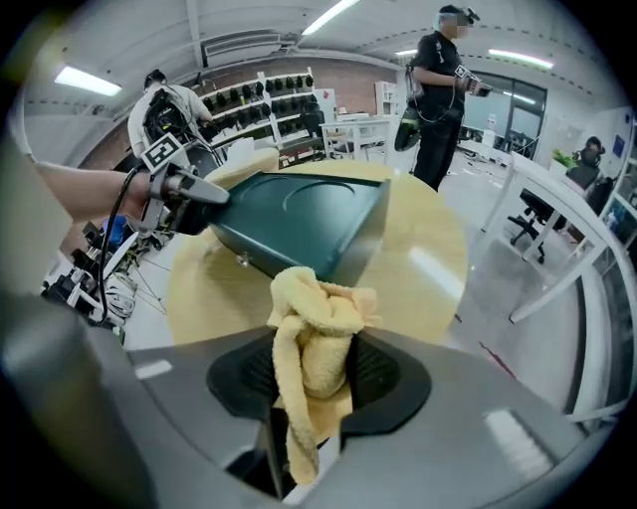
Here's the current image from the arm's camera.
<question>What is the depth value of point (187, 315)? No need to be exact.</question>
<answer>16 centimeters.</answer>
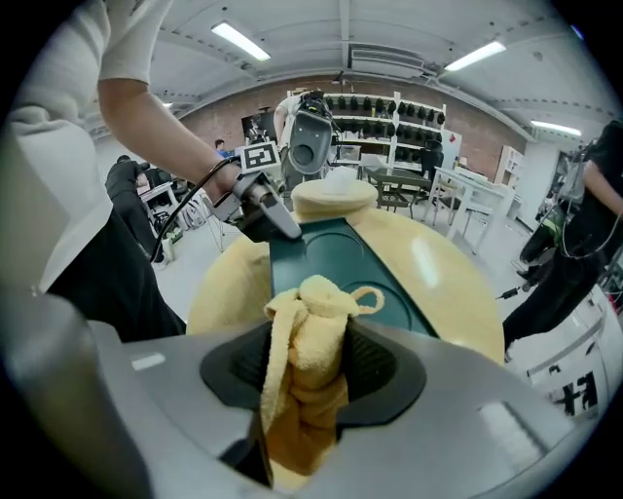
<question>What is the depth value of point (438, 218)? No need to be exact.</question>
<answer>198 centimeters.</answer>
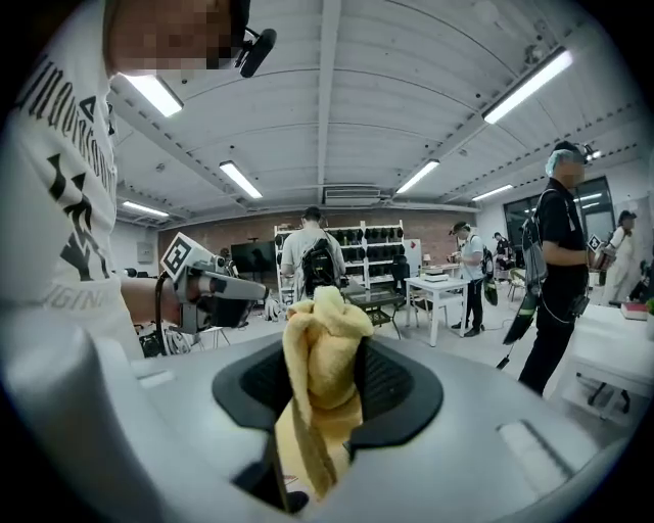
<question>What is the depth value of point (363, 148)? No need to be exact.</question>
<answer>219 centimeters.</answer>
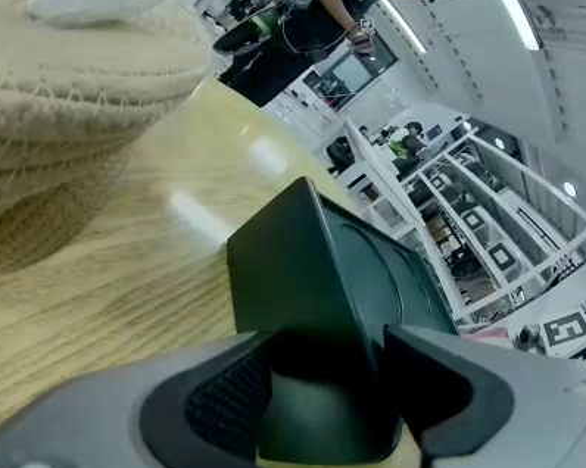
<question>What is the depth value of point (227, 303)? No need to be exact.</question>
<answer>14 centimeters.</answer>
